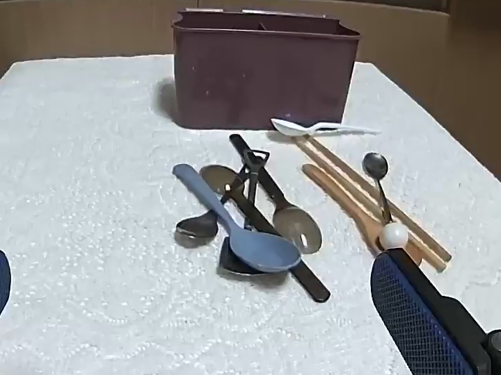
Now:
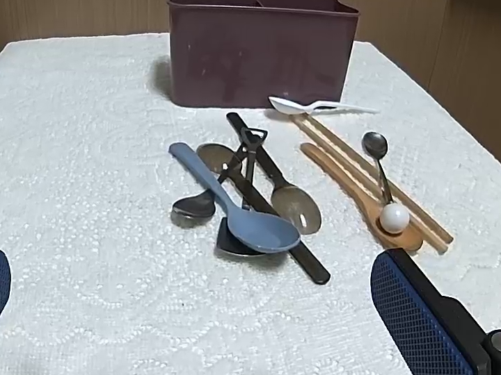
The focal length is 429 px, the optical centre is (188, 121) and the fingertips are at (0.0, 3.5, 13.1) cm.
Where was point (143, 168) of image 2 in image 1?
[148, 188]
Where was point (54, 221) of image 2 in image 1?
[60, 240]
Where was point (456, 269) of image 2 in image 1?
[455, 286]
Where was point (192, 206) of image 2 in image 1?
[195, 226]
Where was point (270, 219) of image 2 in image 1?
[272, 239]
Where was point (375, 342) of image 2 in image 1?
[374, 358]
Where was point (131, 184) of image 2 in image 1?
[135, 204]
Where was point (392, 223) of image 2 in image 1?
[391, 242]
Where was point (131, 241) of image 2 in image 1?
[136, 259]
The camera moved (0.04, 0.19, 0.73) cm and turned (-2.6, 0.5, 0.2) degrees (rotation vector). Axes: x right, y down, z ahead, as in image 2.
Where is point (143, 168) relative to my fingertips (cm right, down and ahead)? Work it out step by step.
In image 1: (148, 188)
Lens distortion: small
Corrected for the turn = (148, 188) rotated by (2.6, -0.5, -0.2) degrees = (145, 168)
Disparity in x = 145 − 143 = 2 px, too small to triangulate
Estimated depth ≈ 33.9 cm
Right of the camera = (x − centre x) × depth / focal length = (143 − 188) × 33.9 / 429 = -3.6 cm
Down from the camera = (y − centre y) × depth / focal length = (168 − 121) × 33.9 / 429 = 3.7 cm
Offset = (right, down, depth) − fingertips = (-3.6, 3.7, 33.9) − (0.0, 3.5, 13.1) = (-3.6, 0.2, 20.8) cm
Between the fingers? no
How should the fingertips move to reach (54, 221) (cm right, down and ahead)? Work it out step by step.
In image 1: (60, 240)
Lens distortion: too large to triangulate
Estimated depth ≈ 28.0 cm
Right of the camera ≈ -9.2 cm
Down from the camera ≈ 6.9 cm
Offset = (right, down, depth) − fingertips = (-9.2, 6.9, 28.0) − (0.0, 3.5, 13.1) = (-9.2, 3.4, 14.9) cm
Between the fingers? no
